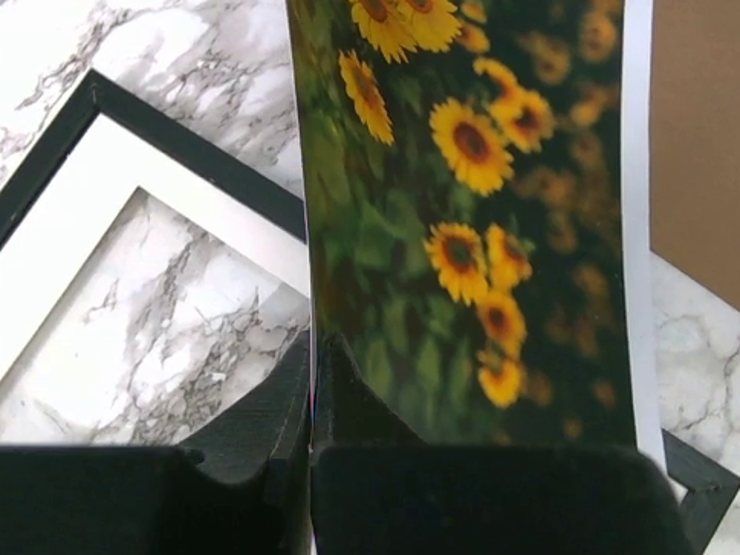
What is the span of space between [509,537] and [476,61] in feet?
1.145

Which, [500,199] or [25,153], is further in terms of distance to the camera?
[25,153]

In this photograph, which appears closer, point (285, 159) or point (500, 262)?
point (500, 262)

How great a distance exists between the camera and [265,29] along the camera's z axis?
1.297ft

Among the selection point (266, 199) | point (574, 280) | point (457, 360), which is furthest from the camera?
point (266, 199)

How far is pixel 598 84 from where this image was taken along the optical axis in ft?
1.194

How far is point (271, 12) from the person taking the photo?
397 millimetres

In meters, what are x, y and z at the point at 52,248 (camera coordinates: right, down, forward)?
(-0.196, -0.018, 0.361)

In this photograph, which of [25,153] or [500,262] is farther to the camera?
[25,153]

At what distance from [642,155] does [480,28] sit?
123mm

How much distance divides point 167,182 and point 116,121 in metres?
0.053

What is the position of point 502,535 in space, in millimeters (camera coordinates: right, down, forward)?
(7, 13, 31)

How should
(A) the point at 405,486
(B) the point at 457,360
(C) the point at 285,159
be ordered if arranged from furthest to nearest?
(C) the point at 285,159 → (B) the point at 457,360 → (A) the point at 405,486

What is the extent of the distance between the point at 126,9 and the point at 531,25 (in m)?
0.272

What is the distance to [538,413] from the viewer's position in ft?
0.927

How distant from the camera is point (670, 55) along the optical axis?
1.225 ft

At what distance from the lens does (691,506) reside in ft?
1.052

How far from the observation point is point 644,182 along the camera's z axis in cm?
35.7

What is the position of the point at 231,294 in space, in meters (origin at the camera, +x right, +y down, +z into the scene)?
(-0.085, 0.010, 0.367)

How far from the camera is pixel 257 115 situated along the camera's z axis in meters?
0.386

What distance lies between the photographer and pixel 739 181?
0.360m

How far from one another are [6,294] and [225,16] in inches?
9.02

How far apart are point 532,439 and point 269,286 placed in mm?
177
